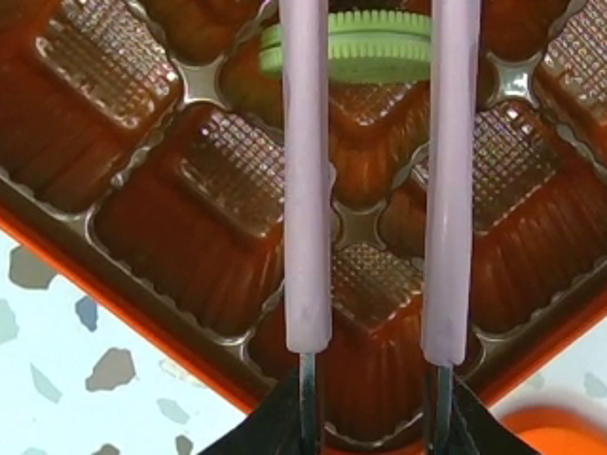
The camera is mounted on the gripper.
**Question:** How far away from the viewer does the spot at column 404, row 23 sit?
1) 0.07 m
2) 0.15 m
3) 0.04 m
4) 0.30 m
**Answer:** 2)

**Question:** Please tell me whether the spot at column 590, row 256 or the spot at column 52, row 351 is farther from the camera.
1) the spot at column 52, row 351
2) the spot at column 590, row 256
**Answer:** 1)

**Question:** What is the depth value of the spot at column 27, row 107?
1) 0.04 m
2) 0.18 m
3) 0.11 m
4) 0.07 m
**Answer:** 2)

**Question:** Report the depth value at the spot at column 135, row 370.
1) 0.47 m
2) 1.79 m
3) 0.24 m
4) 0.92 m
**Answer:** 3)

**Question:** Range to the spot at column 135, row 122?
1) 0.11 m
2) 0.20 m
3) 0.37 m
**Answer:** 2)

**Question:** Please verify whether the lens is less than 0.079 m from the spot at column 310, row 107.
1) Yes
2) No
**Answer:** 2)

